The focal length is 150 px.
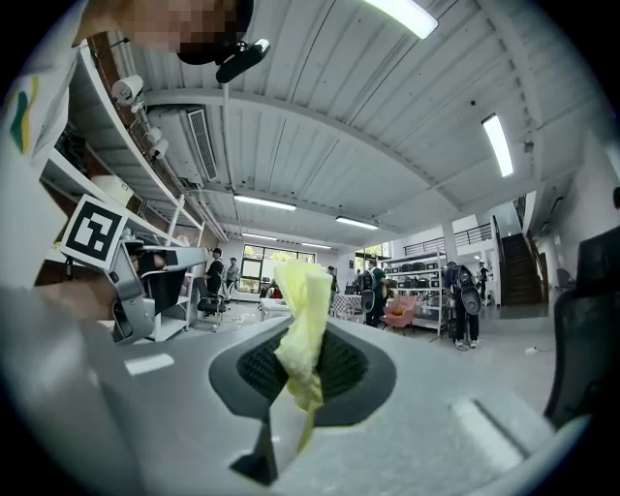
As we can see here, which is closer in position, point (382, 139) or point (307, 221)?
point (382, 139)

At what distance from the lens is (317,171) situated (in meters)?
2.209

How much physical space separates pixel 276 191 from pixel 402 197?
253.5 centimetres

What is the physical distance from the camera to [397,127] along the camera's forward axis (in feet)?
4.133

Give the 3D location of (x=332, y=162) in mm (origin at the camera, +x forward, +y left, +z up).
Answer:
(1986, -376, 1216)

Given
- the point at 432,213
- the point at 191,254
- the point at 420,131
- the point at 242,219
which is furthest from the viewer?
the point at 242,219

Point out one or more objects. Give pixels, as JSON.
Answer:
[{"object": "cloth", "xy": [302, 329]}]

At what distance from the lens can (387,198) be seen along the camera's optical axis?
2.659 metres

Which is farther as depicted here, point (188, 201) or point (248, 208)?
point (248, 208)

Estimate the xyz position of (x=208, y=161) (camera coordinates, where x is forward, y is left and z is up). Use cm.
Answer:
(166.8, 138.9, 117.0)

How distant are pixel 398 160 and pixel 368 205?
148.7 centimetres

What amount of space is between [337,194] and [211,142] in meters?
2.315

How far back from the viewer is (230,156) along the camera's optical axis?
65.82 inches

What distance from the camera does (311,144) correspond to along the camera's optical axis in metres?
1.707

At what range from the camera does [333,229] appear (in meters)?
4.440

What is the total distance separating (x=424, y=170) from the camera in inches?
70.34

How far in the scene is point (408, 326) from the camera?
2.787 meters

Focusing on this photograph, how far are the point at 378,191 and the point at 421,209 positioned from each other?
4.432 feet
